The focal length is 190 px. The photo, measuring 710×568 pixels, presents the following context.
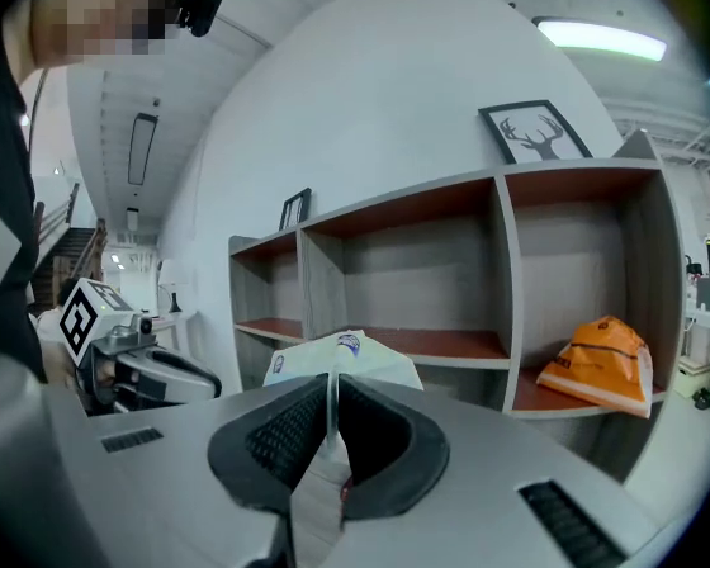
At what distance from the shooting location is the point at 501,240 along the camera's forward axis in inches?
8.15

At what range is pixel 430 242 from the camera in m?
0.341

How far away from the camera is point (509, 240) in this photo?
6.89 inches

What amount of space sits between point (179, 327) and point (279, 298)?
1.903 meters

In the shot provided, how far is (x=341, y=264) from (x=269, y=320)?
0.294 metres

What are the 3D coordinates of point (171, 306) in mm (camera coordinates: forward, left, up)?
(979, 1256, -155)

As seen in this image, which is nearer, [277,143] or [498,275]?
[498,275]

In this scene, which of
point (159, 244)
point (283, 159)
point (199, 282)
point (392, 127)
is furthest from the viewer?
point (159, 244)

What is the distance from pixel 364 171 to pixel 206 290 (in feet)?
3.629

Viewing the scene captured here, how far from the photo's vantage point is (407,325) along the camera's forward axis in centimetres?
36.5

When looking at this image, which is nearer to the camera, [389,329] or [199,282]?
[389,329]

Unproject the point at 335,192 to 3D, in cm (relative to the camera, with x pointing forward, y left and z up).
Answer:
(44.5, 4.6, 22.8)

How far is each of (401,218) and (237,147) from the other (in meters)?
1.010

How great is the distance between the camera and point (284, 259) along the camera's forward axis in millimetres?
550

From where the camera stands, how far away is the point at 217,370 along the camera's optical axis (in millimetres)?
922

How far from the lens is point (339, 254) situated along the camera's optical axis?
1.386ft

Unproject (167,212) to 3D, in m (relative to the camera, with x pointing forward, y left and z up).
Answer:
(2.093, 2.900, 1.148)

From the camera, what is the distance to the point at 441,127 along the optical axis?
310mm

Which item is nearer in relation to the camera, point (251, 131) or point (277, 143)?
point (277, 143)

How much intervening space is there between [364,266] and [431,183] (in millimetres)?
228

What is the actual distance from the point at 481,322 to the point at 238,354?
608 mm

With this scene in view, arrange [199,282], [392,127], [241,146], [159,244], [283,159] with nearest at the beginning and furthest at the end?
[392,127], [283,159], [241,146], [199,282], [159,244]

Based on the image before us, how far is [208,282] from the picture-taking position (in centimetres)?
92.3
